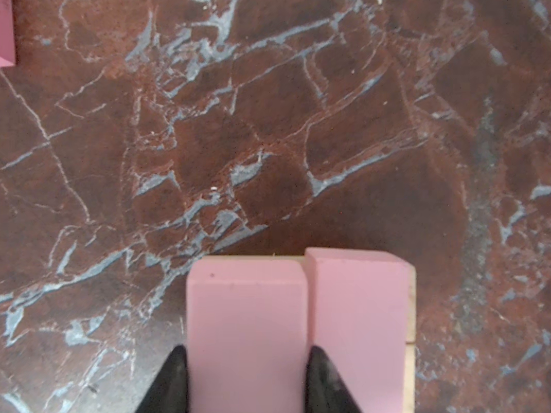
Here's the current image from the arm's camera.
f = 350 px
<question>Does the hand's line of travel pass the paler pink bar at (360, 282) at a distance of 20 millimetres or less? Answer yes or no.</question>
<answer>No.</answer>
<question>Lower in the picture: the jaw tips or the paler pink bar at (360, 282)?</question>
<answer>The jaw tips.</answer>
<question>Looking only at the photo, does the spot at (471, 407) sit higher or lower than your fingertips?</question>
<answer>Lower.</answer>
